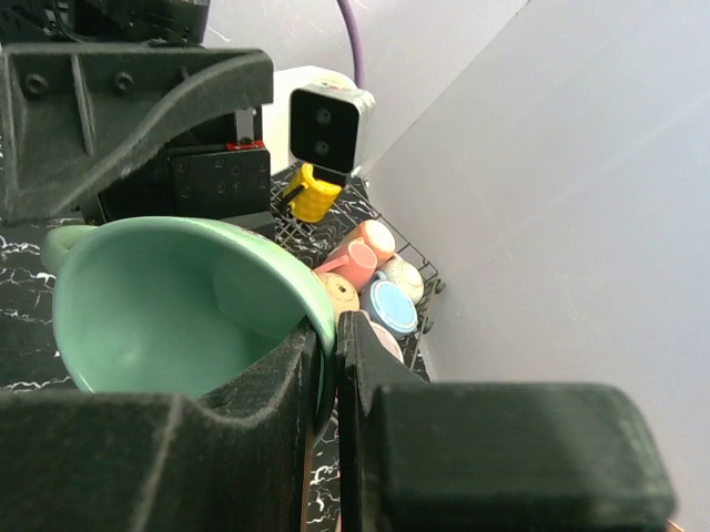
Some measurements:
Question: How far does the spot at (x=283, y=256) lie from the point of view of this shot? Answer in inches. Roughly is fine. Answer in JSON.
Answer: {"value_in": 5}

Question: How far does the spot at (x=393, y=266) lie from the point of view of this shot? Answer in inches. Roughly is fine. Answer in JSON.
Answer: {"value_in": 32}

Question: How far does the spot at (x=678, y=171) lie from the point of view of this shot? Answer in inches. Roughly is fine. Answer in JSON.
Answer: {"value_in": 24}

Question: How far does the spot at (x=154, y=326) lie from the point of view of this shot? Answer in inches. Roughly is fine. Answer in JSON.
Answer: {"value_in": 6}

Question: How far does the spot at (x=565, y=104) lie from the point of view of this shot? Answer in inches. Roughly is fine. Answer in JSON.
Answer: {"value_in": 30}

